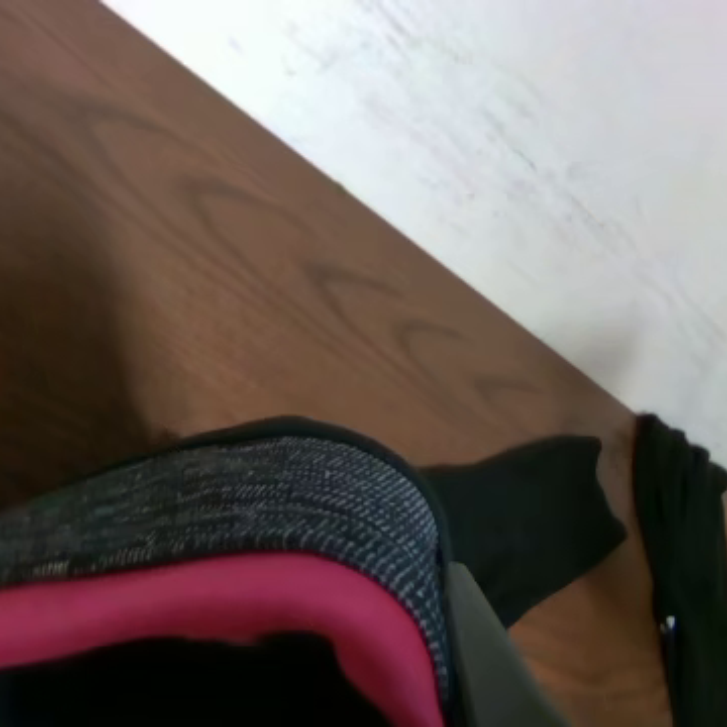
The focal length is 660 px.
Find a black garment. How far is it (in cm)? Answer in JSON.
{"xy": [534, 526], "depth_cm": 61.0}
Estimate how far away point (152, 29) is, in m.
0.47
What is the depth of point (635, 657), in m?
0.66
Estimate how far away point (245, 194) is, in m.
0.49
